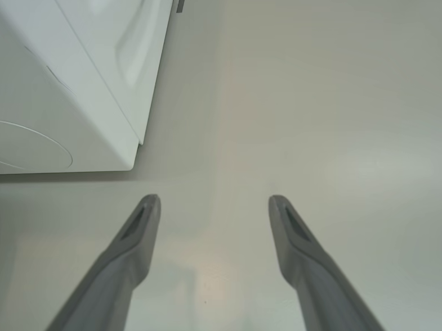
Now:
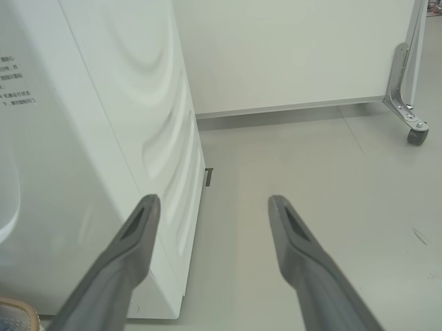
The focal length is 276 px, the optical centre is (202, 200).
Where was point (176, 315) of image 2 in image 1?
[129, 166]
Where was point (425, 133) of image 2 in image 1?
out of view
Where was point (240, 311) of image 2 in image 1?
[217, 160]
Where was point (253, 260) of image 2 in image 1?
[237, 99]
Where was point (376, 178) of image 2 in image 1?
out of view
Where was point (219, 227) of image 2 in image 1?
[193, 61]
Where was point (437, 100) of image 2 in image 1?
out of view
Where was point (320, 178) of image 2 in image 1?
out of view
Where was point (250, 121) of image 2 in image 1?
out of view
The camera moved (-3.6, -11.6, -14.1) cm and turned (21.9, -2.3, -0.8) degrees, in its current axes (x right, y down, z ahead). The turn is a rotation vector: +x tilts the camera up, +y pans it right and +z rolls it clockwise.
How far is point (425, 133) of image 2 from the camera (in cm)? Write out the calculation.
Match in image 1: out of view, so can't triangulate
Depth ≈ 77.9 cm
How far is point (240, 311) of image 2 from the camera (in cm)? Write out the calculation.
Match in image 1: (217, 160)
Lens distortion: small
Without the rotation = (217, 160) rotated by (-21.9, 2.3, 0.8) degrees = (228, 267)
Shift in y = 267 - 311 = -44 px
Pixels from centre = 267 - 200 = 67 px
Depth = (focal length * move down - pixels from centre * move ahead) / shift = (276 * (-11.6) - 67 * (-14.1)) / (-44) = (-3201.6 - (-944.7)) / (-44) = -2256.9 / (-44) = 51.3 cm
